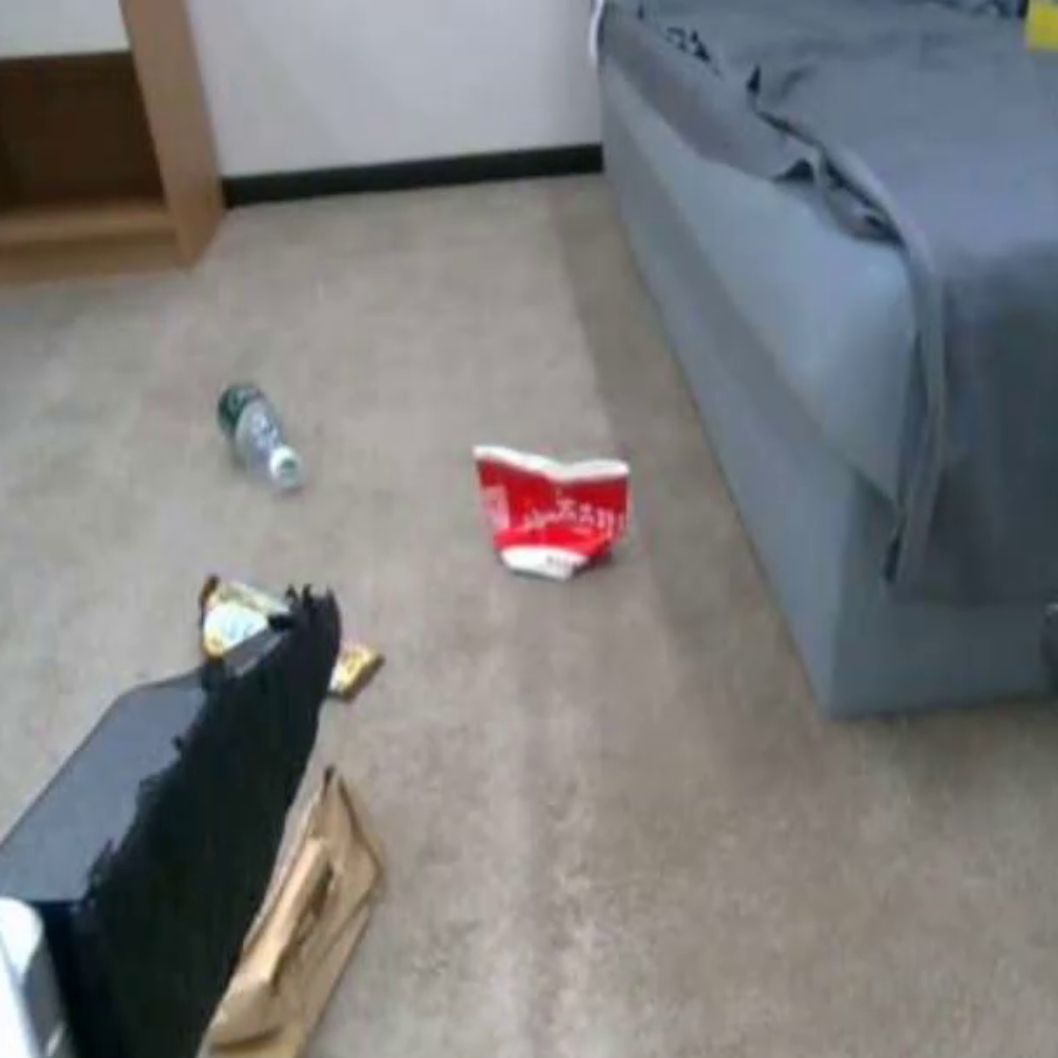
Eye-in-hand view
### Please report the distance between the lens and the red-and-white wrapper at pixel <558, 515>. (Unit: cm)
approximately 85.1 centimeters

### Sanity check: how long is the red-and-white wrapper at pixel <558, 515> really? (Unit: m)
approximately 0.149 meters

